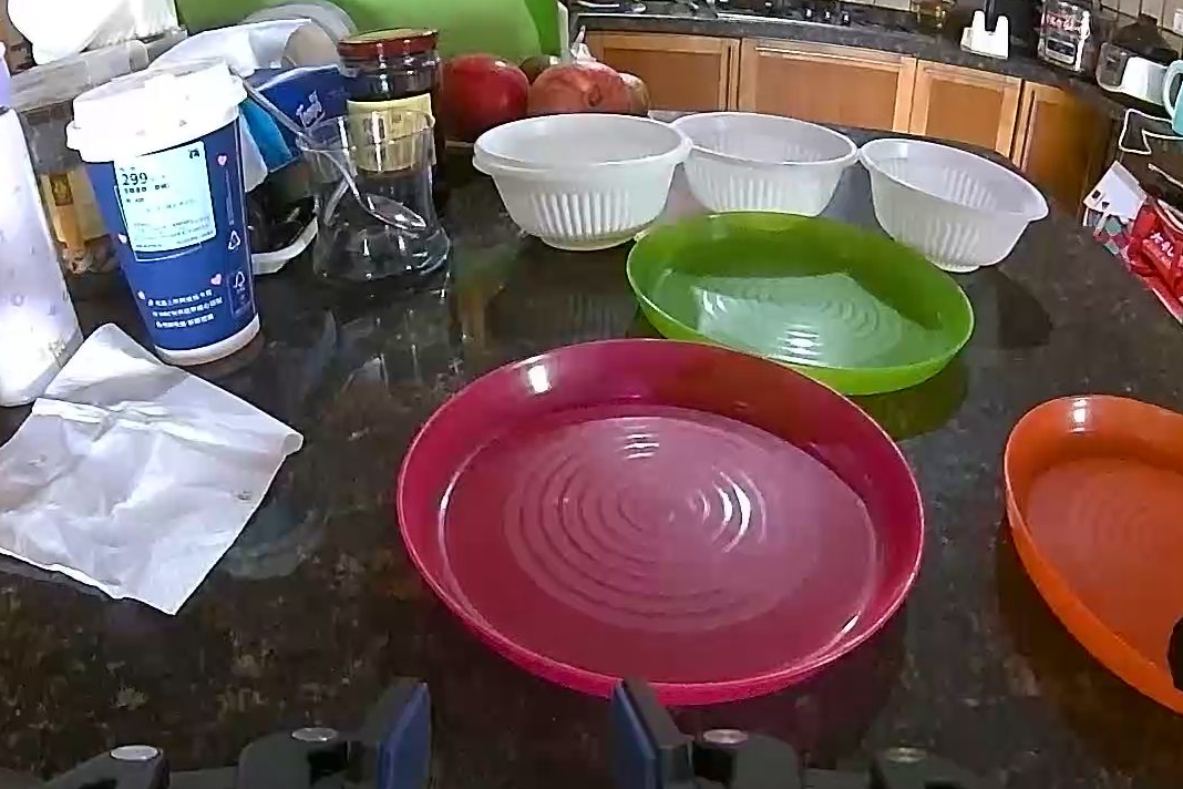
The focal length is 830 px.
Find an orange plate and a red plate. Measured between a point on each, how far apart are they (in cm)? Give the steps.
Orange plate: at (1141, 516), depth: about 31.3 cm
Red plate: at (692, 521), depth: about 32.4 cm
Gap in the image plane: about 22.4 cm
Depth gap = 32.4 - 31.3 = 1.1 cm
Total distance = sqrt(gap in the image plane^2 + depth gap^2) = sqrt(22.4^2 + 1.1^2) = 22.4 cm
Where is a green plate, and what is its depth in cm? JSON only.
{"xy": [846, 306], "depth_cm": 44.8}
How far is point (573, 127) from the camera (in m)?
0.529
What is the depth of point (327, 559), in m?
0.319
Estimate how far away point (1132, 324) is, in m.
0.448
